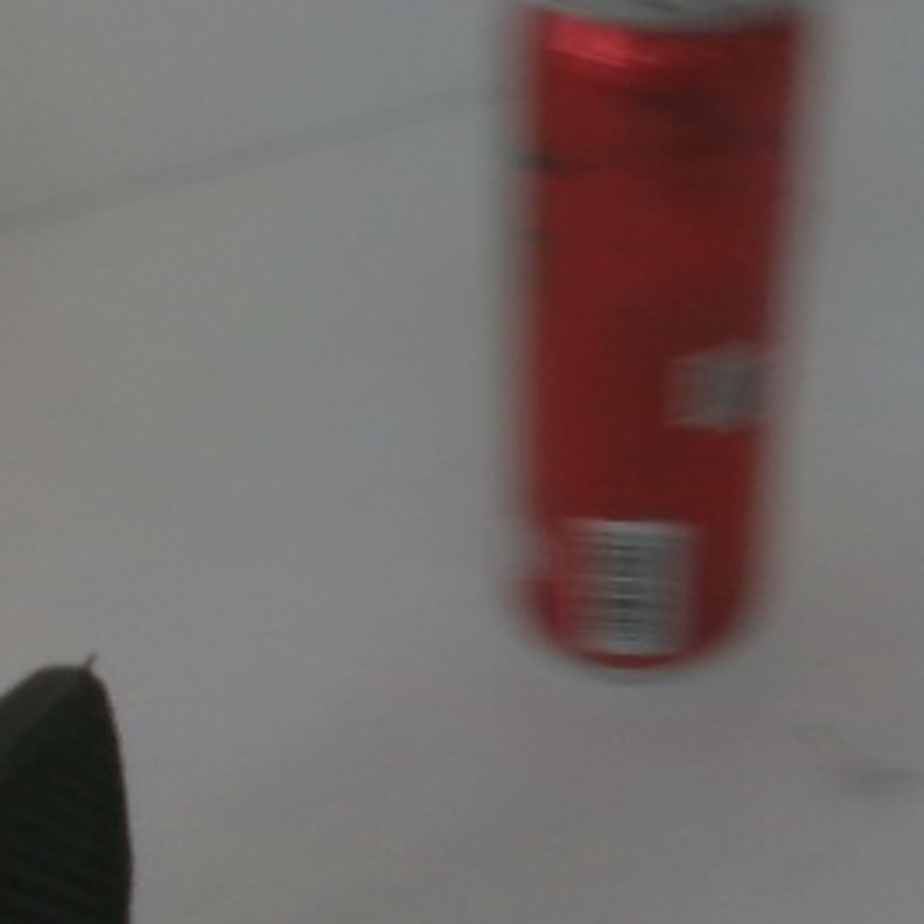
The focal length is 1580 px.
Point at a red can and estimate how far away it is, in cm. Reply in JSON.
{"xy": [666, 15], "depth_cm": 26.6}
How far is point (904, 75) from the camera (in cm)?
61.7
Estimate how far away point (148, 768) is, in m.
0.321
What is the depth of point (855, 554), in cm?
36.8
